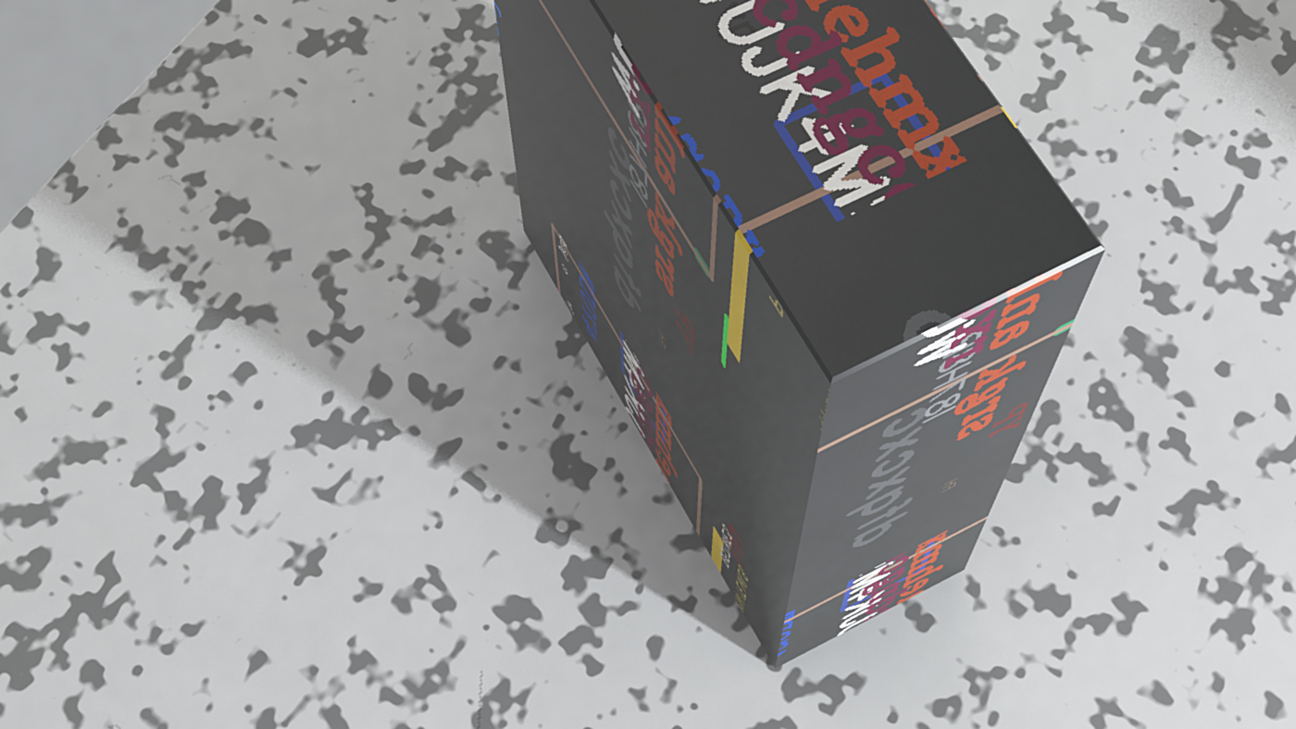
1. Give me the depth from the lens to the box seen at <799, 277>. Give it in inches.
14.7 inches
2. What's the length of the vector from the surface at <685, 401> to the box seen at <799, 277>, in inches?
4.8 inches
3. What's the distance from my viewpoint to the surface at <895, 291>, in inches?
14.6 inches
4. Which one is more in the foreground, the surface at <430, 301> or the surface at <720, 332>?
The surface at <720, 332>
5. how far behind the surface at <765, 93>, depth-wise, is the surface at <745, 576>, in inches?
5.0 inches
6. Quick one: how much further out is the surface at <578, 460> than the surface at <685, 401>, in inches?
3.0 inches
